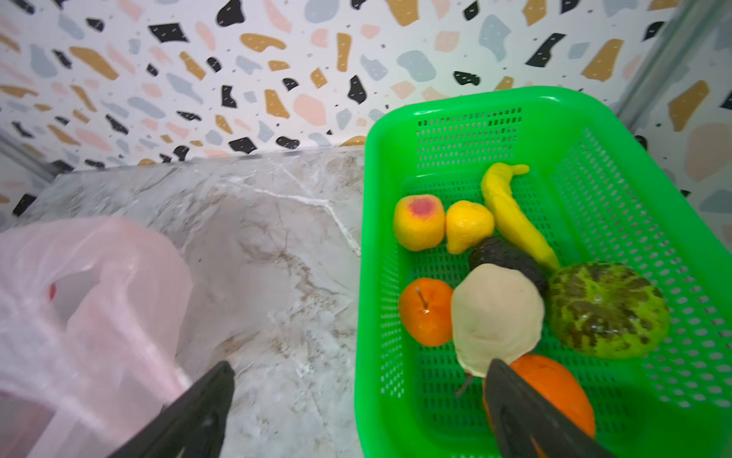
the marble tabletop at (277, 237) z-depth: 39 centimeters
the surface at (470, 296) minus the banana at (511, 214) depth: -9 centimeters
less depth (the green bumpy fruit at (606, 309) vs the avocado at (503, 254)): The green bumpy fruit
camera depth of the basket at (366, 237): 24 centimeters
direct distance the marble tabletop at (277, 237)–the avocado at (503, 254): 30 centimeters
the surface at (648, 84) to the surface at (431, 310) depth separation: 11 centimeters
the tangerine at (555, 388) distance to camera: 19 centimeters
